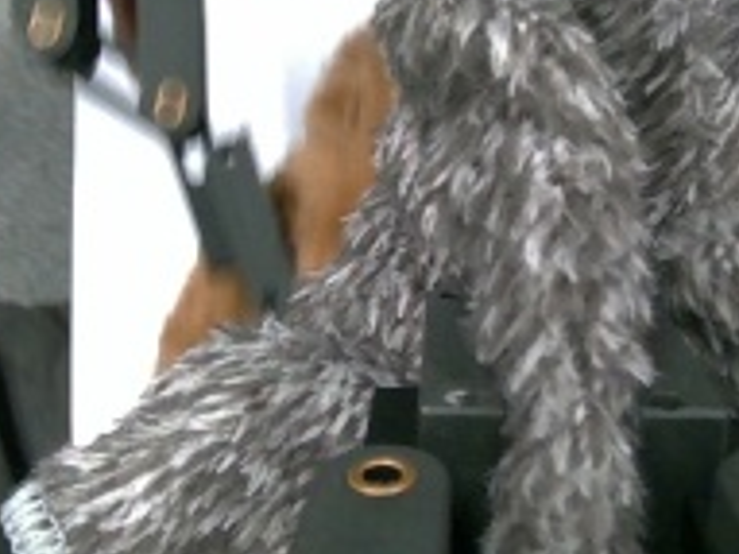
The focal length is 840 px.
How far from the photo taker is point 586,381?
75mm

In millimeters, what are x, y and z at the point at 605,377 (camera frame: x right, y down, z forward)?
(22, 9, 75)

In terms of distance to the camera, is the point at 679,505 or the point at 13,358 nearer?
the point at 679,505

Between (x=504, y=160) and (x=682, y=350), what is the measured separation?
0.03 meters

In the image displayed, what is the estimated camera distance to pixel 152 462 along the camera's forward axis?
8.6 cm

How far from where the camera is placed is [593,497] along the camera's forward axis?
70mm

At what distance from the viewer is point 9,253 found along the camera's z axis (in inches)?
44.39

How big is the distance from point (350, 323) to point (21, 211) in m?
1.16

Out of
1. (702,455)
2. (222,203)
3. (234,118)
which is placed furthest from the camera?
(234,118)

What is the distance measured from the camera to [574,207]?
78 mm

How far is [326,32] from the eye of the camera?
1.131ft

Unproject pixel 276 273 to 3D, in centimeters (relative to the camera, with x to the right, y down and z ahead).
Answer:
(-1.6, -0.1, 14.8)

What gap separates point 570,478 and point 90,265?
24.1 centimetres

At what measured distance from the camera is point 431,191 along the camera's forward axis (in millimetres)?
92

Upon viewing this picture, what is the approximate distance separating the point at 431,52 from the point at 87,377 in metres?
0.21

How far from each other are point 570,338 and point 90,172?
0.26 meters

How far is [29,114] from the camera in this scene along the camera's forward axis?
4.168ft

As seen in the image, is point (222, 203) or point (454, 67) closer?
point (454, 67)

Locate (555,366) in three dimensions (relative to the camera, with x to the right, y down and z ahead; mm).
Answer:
(17, 8, 76)

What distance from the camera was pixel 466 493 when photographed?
7.8 cm

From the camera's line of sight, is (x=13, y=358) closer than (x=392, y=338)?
No

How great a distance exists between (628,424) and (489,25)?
1.60 inches

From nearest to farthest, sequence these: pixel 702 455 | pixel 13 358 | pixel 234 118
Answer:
pixel 702 455 < pixel 234 118 < pixel 13 358
